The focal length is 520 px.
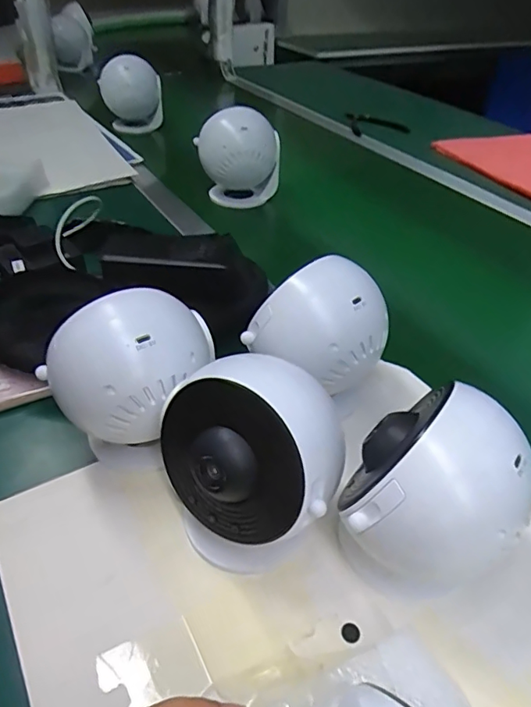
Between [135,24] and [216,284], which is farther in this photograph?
[135,24]

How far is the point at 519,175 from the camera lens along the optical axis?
91.0 centimetres

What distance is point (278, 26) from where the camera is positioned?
6.550 feet

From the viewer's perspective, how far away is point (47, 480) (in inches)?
14.78

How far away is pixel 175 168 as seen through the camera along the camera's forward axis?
1.09 meters

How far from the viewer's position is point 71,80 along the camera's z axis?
53.66 inches

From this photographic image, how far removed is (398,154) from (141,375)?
885 millimetres

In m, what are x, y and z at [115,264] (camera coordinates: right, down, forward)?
(-0.145, -0.086, 0.505)

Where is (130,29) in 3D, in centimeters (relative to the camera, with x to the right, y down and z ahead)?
(-51.4, -123.1, 197.7)

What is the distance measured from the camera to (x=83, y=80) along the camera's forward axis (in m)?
1.41

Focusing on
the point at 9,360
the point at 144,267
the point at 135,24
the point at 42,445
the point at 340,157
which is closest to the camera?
the point at 42,445

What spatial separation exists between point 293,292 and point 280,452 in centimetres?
12.9

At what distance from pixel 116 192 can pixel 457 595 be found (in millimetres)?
673

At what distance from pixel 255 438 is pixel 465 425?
4.20 inches

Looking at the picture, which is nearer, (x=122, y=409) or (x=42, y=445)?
(x=122, y=409)

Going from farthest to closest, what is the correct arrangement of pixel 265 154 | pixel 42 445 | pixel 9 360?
pixel 265 154, pixel 9 360, pixel 42 445

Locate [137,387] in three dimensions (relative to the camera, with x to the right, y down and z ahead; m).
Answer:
(-0.077, 0.021, 0.316)

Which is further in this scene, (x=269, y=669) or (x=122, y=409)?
(x=122, y=409)

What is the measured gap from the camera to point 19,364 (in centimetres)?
43.9

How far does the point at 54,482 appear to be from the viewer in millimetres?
371

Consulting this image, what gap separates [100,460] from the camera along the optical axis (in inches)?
15.25

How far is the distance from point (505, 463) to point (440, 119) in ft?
3.16

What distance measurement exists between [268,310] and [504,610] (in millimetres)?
238
